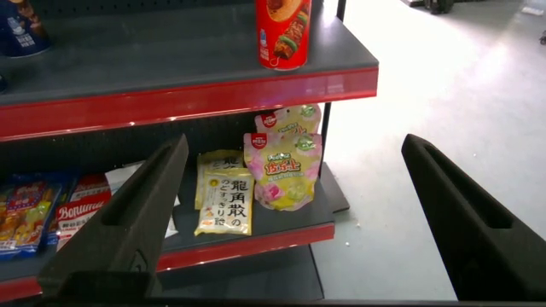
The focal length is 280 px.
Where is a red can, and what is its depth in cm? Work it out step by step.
Pixel: (283, 31)
Edges: (258, 35), (309, 35)
Span in pixels = 309 − 258 = 51 px
Physical span ≈ 6.2 cm
Depth = focal length × physical span ÷ span in pixels = 280 × 6.2 ÷ 51 = 34.0 cm
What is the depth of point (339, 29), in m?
0.450
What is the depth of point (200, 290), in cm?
101.4
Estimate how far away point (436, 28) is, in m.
2.565
